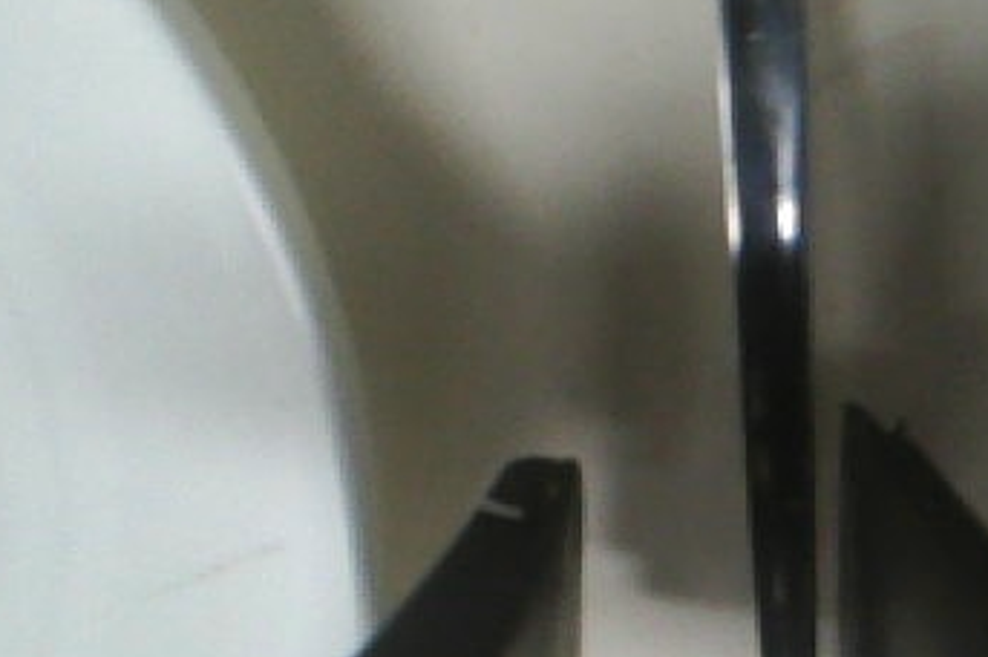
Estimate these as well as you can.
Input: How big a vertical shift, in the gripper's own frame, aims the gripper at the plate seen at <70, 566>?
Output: It's 0.7 inches down.
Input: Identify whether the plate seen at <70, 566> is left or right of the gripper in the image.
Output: Left, I think.
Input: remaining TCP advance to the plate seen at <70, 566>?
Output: That'd be 0.9 inches.
